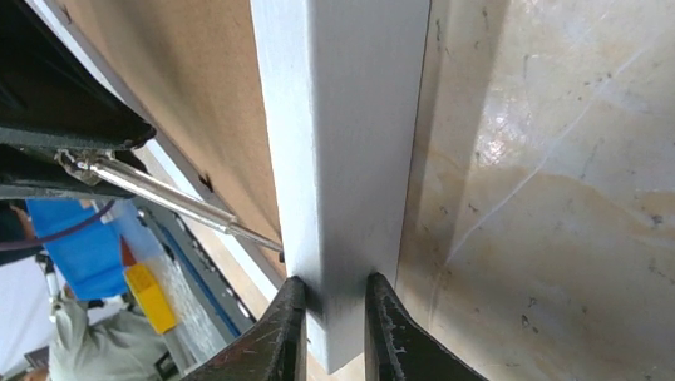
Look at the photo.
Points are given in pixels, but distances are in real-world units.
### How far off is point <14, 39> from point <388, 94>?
5.6 inches

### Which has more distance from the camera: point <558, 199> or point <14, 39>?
point <14, 39>

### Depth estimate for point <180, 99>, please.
9.5 inches

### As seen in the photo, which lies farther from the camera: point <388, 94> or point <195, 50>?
point <195, 50>

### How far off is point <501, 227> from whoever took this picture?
4.2 inches

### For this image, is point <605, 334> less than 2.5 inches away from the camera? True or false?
false

